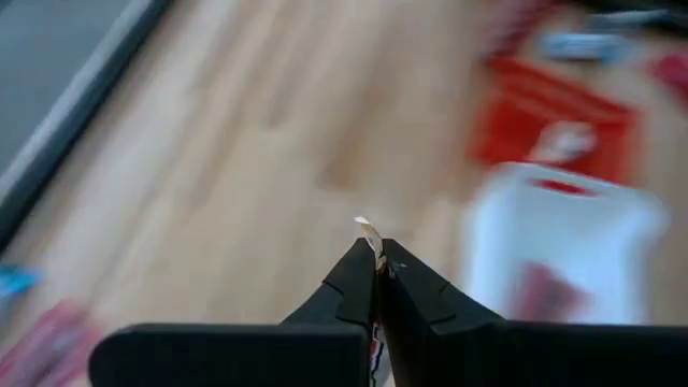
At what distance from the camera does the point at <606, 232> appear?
Maybe 34 cm.
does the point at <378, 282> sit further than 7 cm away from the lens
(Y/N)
Y
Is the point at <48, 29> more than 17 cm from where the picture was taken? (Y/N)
Y
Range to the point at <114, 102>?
Approximately 37 cm.
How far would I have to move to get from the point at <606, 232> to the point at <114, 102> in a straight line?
Around 53 cm, point to point.
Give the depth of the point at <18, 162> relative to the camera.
That's 33 cm.
